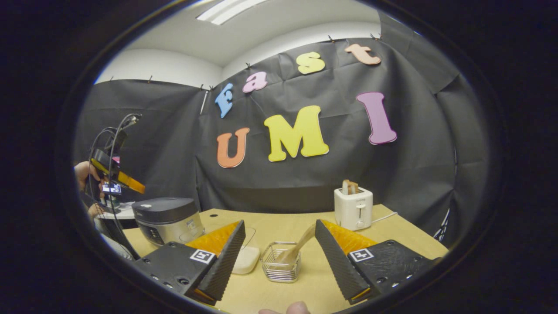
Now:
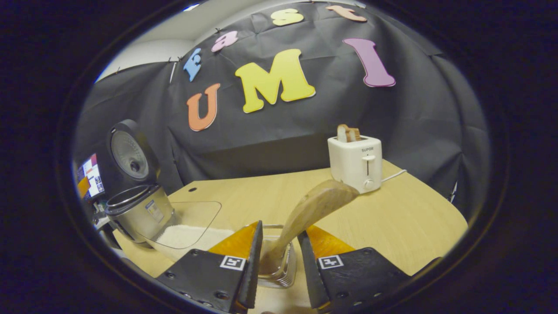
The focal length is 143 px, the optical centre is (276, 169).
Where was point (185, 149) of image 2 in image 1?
[210, 180]
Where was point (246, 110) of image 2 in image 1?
[270, 158]
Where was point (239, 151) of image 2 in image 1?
[261, 192]
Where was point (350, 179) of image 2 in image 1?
[346, 221]
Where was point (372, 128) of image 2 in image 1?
[373, 180]
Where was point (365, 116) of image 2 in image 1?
[367, 170]
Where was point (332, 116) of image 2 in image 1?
[340, 171]
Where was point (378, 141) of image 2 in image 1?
[370, 193]
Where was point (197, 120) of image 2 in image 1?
[226, 158]
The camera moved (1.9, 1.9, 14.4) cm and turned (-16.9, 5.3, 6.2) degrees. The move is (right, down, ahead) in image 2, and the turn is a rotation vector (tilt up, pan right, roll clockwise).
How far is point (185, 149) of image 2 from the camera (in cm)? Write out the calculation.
Match in image 1: (210, 180)
Lens distortion: too large to triangulate
Depth ≈ 86.4 cm
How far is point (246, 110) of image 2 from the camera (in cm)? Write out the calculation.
Match in image 1: (270, 158)
Lens distortion: too large to triangulate
Depth ≈ 61.4 cm
